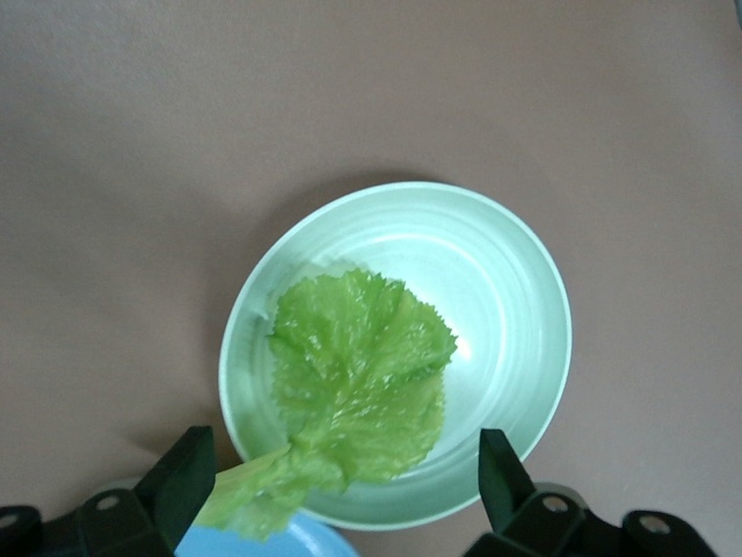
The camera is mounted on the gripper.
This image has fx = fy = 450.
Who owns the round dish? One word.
Unknown
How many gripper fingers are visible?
There are two gripper fingers visible.
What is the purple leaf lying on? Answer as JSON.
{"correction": "the leaf is green, not purple", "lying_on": "a pale mint dish"}
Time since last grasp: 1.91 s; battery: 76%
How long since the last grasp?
1.91 s
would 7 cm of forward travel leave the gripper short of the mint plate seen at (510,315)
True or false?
true
